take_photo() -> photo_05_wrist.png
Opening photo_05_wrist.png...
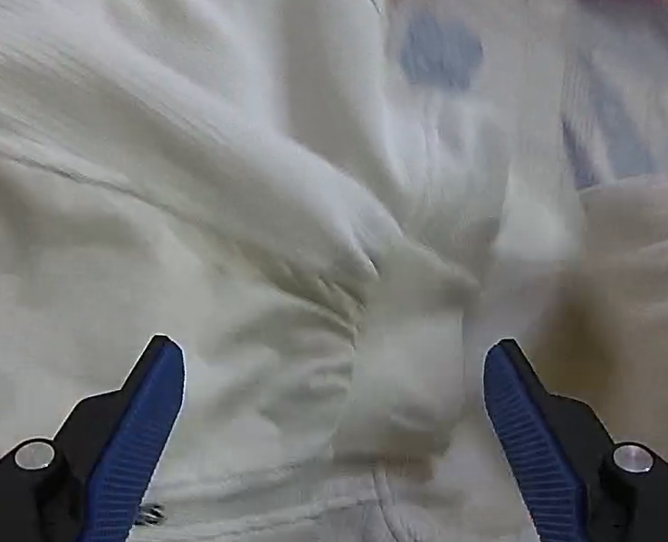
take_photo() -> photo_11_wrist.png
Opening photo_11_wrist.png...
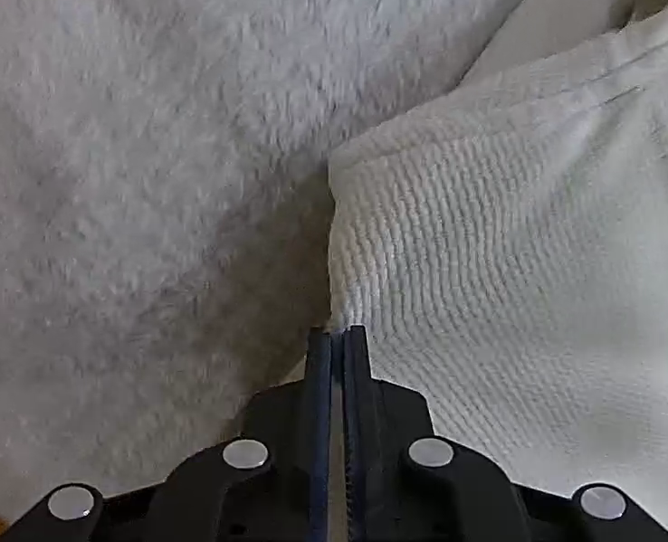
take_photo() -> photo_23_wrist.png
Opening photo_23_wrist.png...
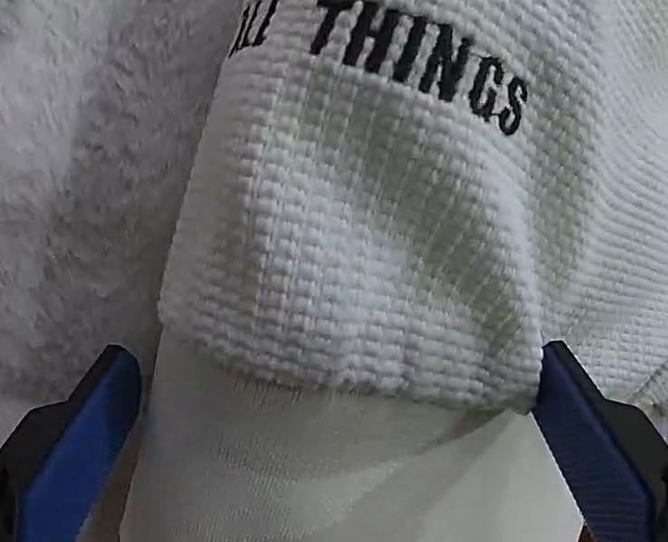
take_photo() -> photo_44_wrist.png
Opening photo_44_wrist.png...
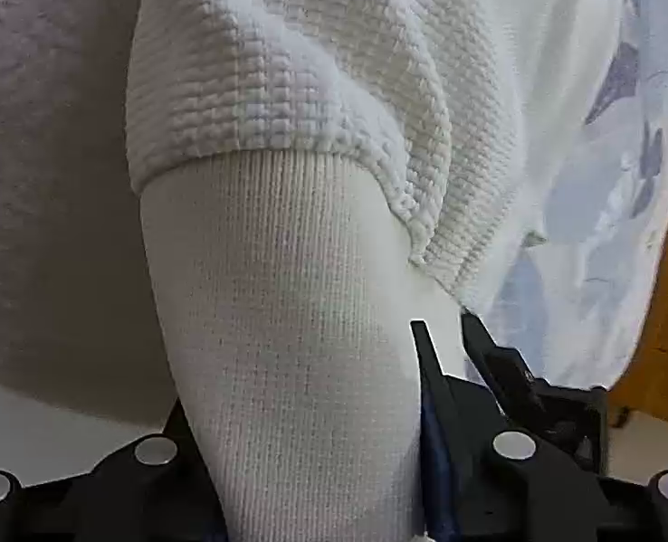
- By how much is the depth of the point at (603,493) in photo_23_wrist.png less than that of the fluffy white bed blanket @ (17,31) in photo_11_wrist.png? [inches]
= 1.3
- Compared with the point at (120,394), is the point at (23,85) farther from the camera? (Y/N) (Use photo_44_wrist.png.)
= N
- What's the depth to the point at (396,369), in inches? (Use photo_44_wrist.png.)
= 3.9
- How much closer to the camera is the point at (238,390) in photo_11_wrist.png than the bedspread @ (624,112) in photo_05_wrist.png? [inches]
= 11.3
